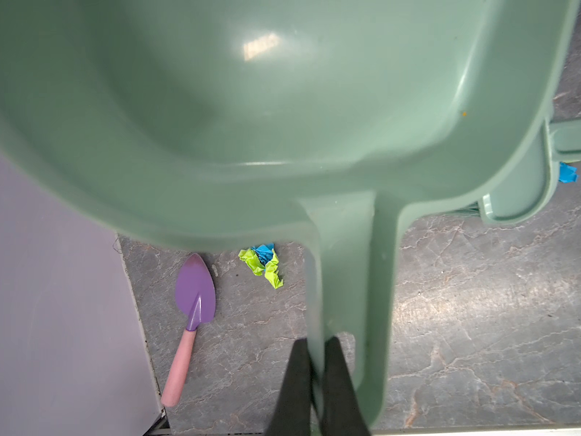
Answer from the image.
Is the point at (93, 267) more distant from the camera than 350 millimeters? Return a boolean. True
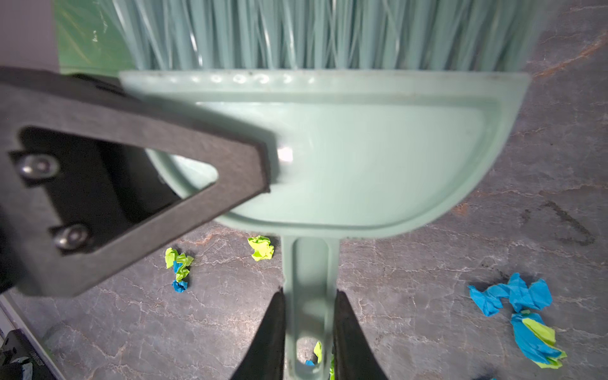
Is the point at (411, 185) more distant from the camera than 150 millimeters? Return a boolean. False
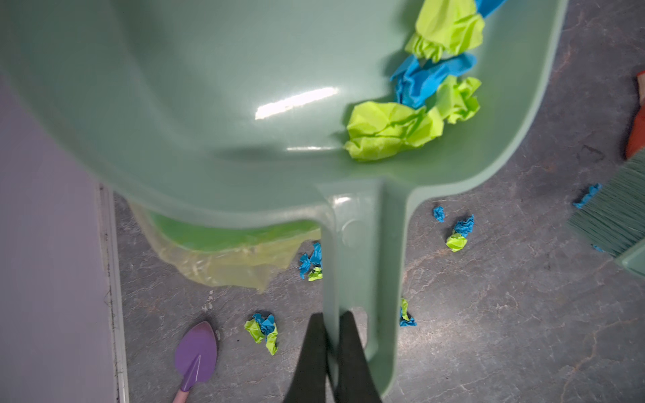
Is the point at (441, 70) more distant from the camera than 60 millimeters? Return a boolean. True
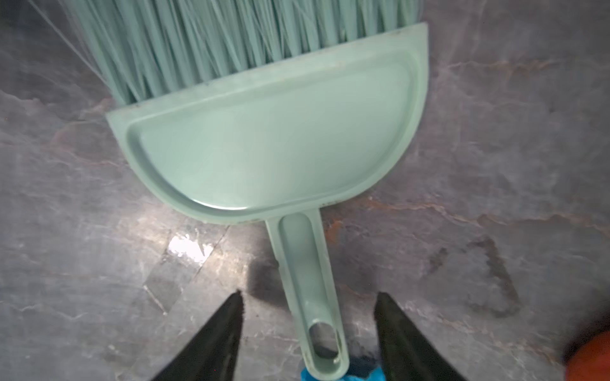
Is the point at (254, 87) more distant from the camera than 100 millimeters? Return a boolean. False
